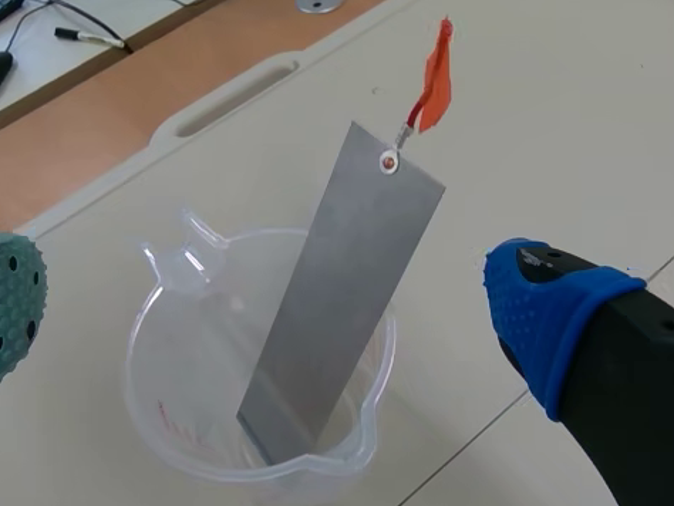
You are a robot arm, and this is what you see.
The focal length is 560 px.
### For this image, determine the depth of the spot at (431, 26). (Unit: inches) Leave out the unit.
15.8

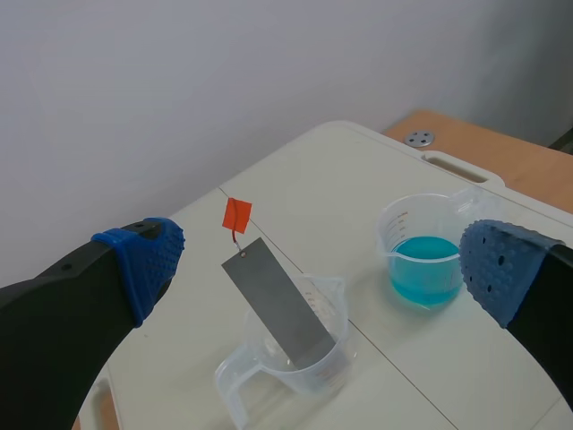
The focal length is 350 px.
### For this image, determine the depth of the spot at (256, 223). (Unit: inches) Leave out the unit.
20.9

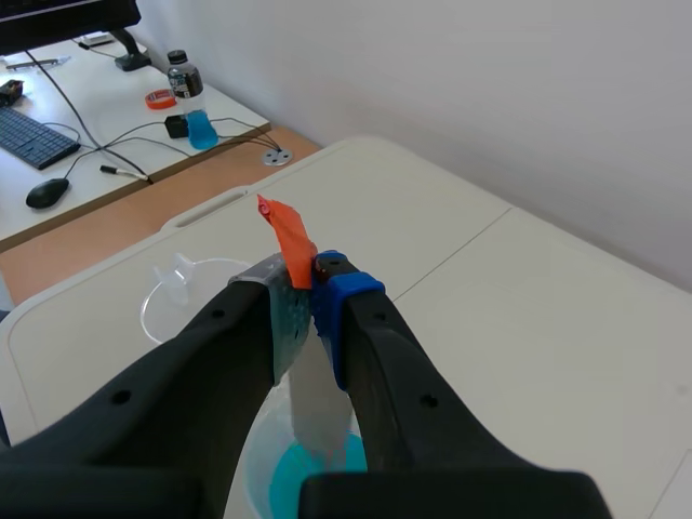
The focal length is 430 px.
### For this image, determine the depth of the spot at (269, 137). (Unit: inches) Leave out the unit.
43.0

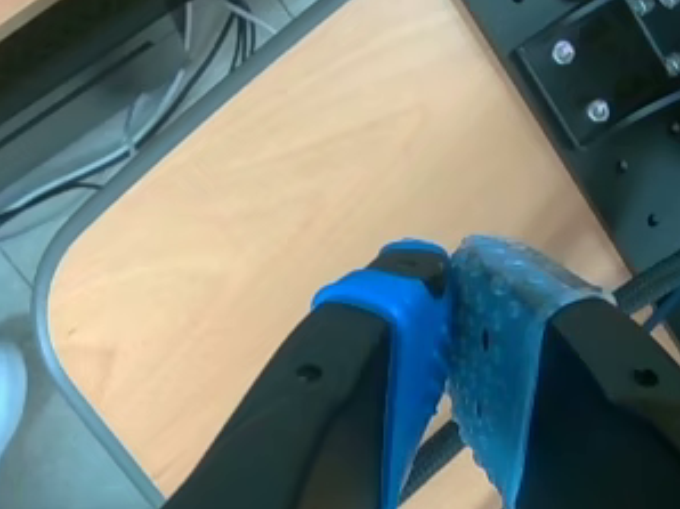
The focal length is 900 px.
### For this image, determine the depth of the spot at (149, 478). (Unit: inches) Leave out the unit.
16.0

